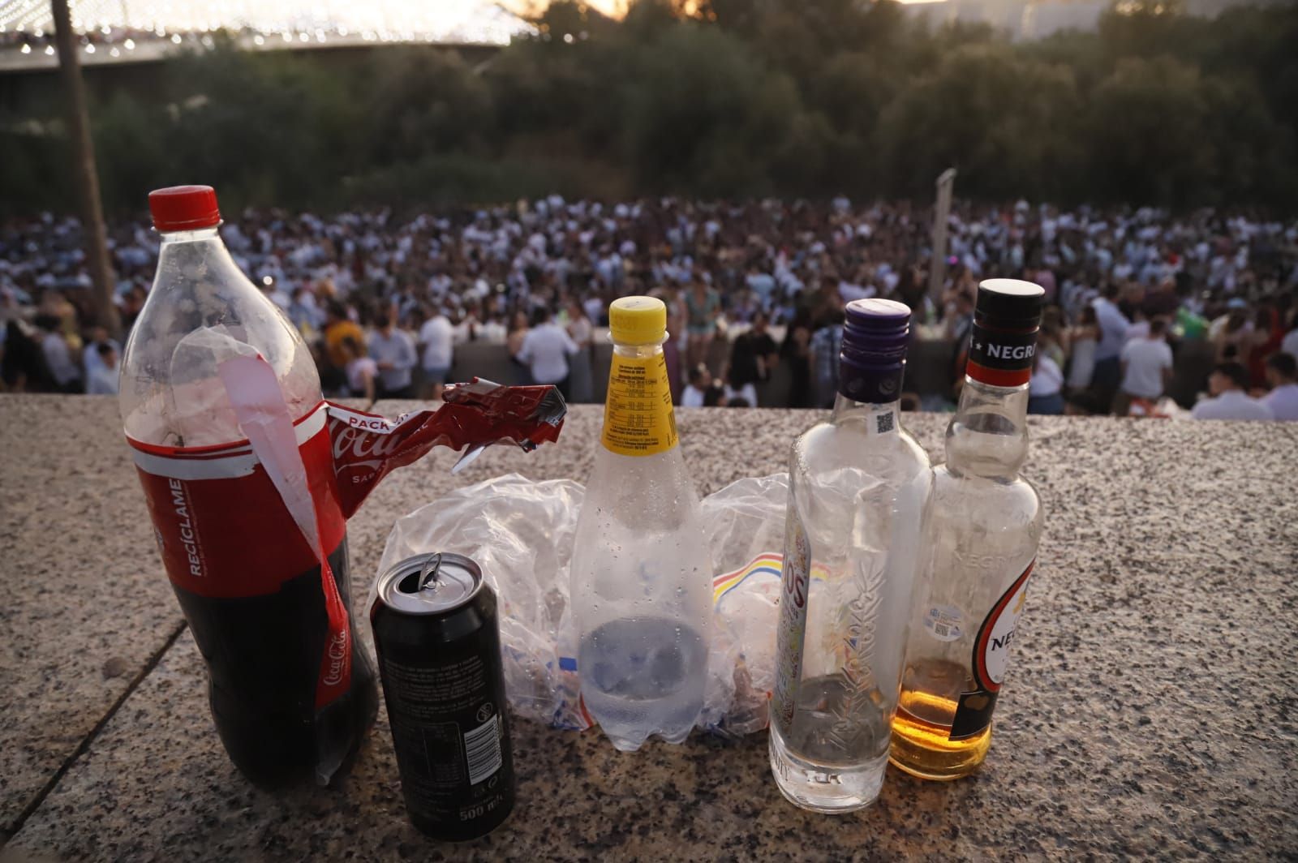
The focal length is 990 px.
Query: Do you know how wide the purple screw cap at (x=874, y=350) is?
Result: Approx. 3.1 centimeters.
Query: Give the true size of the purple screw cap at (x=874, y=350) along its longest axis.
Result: Approx. 5.0 centimeters.
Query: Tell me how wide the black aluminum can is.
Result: Approx. 6.1 centimeters.
